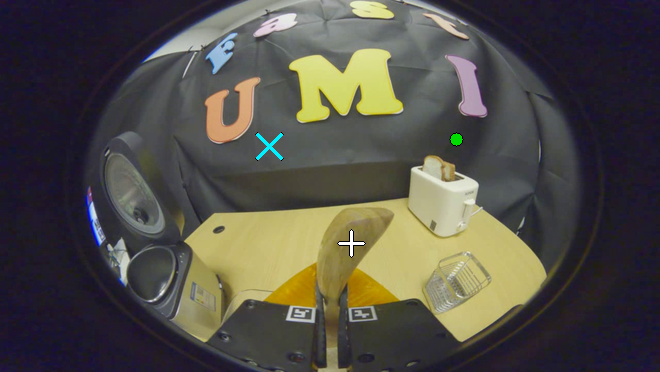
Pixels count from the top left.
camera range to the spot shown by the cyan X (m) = 0.58
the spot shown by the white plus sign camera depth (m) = 0.08
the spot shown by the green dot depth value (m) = 0.44
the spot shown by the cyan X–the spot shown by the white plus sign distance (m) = 0.61
